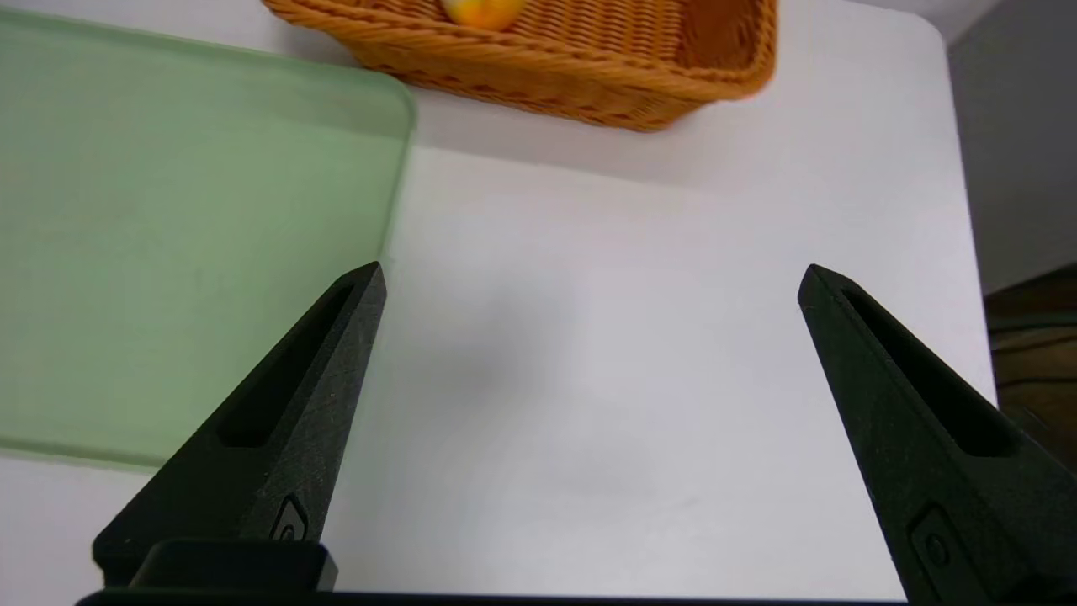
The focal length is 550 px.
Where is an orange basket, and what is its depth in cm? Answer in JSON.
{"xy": [573, 76], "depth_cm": 30.4}
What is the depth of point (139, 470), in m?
0.287
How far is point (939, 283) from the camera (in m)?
0.383
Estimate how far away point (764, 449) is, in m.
0.330
